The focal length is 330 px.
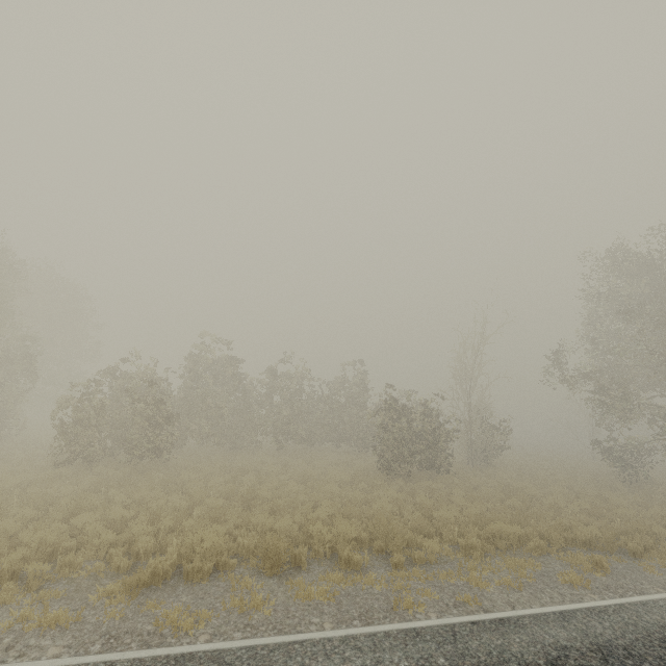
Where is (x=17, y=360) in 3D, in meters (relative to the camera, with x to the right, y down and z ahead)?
(-17.98, 1.57, 18.95)

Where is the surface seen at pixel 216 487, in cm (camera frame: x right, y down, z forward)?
(-453, 604, 1301)

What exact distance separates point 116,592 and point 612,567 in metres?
11.7

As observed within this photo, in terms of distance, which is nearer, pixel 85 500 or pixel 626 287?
pixel 85 500

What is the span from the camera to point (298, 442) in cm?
2314

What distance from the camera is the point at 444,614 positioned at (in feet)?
20.1

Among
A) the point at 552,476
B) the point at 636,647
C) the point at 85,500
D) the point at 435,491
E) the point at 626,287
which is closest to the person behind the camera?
the point at 636,647

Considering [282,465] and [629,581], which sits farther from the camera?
[282,465]

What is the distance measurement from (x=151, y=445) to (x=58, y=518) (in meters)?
6.14

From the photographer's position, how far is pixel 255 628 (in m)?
5.43

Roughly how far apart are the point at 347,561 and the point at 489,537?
189 inches

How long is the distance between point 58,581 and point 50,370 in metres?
33.4

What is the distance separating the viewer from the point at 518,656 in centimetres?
493

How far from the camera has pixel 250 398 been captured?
23453 mm

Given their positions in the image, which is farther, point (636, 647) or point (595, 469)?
point (595, 469)

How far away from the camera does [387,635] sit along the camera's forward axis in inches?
207

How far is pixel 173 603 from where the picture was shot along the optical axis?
19.6 ft

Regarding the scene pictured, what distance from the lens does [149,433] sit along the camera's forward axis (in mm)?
14992

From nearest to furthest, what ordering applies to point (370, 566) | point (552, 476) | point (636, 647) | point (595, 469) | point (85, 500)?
point (636, 647) → point (370, 566) → point (85, 500) → point (552, 476) → point (595, 469)

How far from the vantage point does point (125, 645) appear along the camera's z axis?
484 cm

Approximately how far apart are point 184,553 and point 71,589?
201cm

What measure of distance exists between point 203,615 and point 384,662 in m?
3.03
